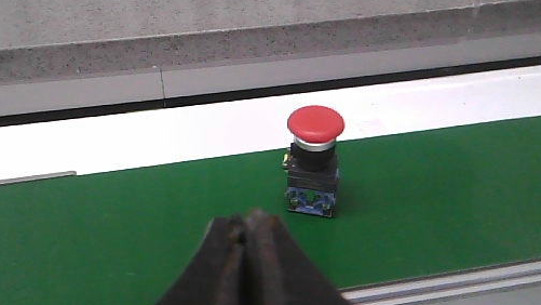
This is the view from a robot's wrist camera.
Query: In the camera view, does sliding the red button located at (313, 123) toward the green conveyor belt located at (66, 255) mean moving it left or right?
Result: Left.
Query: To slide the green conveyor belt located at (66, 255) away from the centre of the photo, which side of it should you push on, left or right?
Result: Right.
